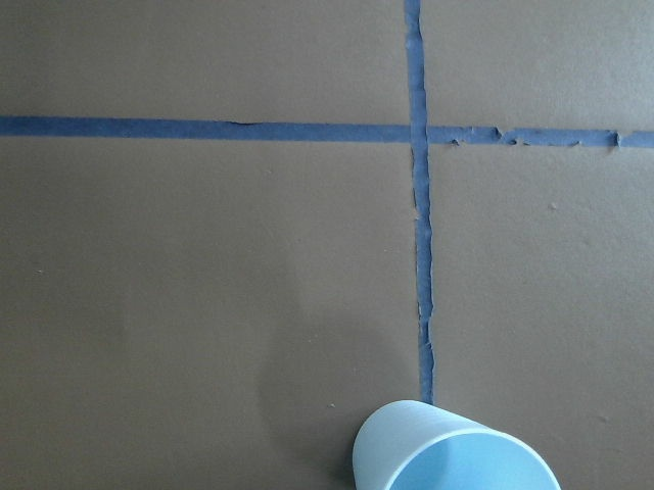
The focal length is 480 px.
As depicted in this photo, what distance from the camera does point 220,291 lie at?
24.5 centimetres

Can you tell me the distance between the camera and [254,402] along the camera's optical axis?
0.25 meters

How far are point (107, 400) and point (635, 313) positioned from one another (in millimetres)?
300

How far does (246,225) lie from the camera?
249 millimetres

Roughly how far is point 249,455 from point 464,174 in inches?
7.54

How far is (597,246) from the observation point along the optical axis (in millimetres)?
282

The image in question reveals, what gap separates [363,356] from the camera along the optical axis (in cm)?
25.6

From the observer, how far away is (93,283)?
236mm

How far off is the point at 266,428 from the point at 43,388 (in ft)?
0.36

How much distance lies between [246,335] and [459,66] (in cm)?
19.1

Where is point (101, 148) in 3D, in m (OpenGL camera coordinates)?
(-0.113, 0.050, -0.239)

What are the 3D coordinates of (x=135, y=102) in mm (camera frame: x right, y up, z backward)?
(-98, 74, -242)

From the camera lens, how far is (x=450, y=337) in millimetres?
265

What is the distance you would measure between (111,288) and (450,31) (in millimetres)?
231

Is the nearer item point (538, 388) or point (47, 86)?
point (47, 86)

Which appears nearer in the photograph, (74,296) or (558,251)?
(74,296)

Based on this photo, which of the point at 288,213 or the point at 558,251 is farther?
the point at 558,251

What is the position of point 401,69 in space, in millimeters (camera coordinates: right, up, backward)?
(41, 100, -266)

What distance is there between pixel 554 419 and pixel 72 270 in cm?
27.4

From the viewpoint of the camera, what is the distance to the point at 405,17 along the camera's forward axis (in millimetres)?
267

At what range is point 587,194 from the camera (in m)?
0.28
